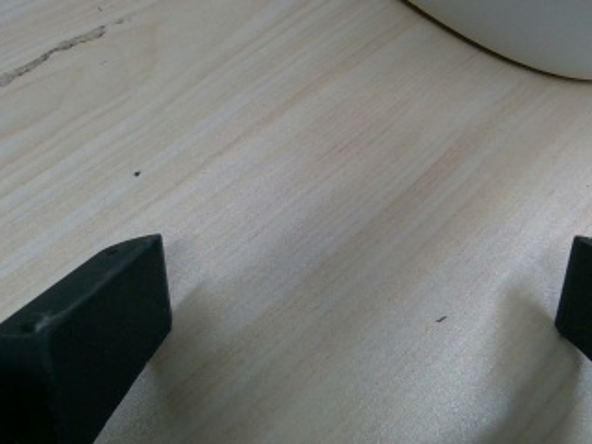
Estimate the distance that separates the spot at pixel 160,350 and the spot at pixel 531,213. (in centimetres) 10.3cm.
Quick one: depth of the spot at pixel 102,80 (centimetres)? 13.9cm.
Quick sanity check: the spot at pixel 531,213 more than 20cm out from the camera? Nope.
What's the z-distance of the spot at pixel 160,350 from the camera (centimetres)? 9.7cm.
